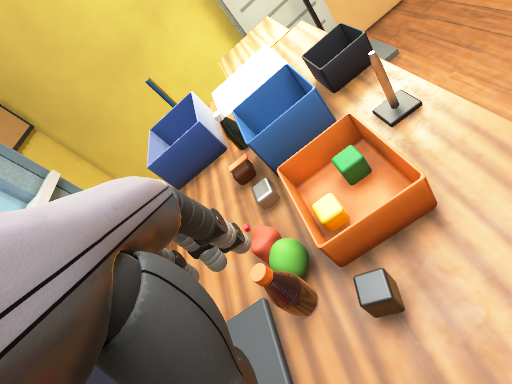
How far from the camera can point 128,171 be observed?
254.3 cm

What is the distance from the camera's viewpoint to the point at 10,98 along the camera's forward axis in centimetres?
201.3

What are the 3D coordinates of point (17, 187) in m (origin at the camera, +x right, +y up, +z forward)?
(-1.266, 0.024, 1.608)

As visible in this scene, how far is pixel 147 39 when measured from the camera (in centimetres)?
199.6

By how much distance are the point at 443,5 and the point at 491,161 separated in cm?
197.1

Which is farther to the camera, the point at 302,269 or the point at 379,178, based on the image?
the point at 379,178

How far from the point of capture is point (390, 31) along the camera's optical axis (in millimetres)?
2047

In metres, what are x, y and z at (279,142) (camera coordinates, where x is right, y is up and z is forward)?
(0.050, 0.106, 0.649)

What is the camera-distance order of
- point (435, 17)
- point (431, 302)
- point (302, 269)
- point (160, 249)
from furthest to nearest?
point (435, 17) > point (302, 269) > point (431, 302) > point (160, 249)

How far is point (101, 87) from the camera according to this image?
210.4 cm

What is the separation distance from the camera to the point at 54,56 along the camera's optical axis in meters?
1.93

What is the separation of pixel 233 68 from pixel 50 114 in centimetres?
147.3

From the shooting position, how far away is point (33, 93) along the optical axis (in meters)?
2.03

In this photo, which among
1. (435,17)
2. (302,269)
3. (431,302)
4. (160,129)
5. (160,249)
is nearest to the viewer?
(160,249)

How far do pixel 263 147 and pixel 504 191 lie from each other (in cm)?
40.9

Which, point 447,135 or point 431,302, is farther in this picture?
point 447,135

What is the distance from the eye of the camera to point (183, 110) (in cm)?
108.9

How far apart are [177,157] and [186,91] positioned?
1.52 meters

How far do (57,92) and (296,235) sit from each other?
2184 millimetres

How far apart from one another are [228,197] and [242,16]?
1.49 metres

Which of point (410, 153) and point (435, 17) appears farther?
point (435, 17)

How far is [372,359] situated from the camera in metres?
0.40

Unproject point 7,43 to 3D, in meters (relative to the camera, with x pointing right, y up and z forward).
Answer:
(-1.504, 0.899, 1.833)
